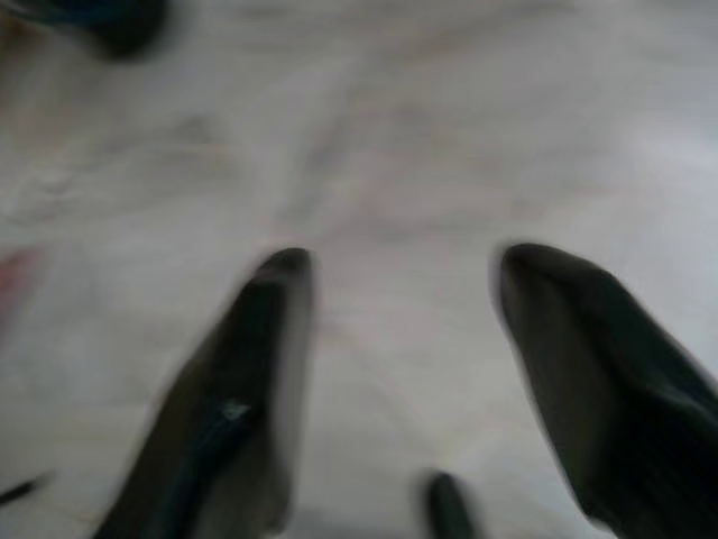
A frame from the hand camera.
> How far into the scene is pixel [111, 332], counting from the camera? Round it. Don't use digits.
eighty-four centimetres
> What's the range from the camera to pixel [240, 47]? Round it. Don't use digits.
ninety-two centimetres
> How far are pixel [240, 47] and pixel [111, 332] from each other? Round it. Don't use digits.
sixty-one centimetres
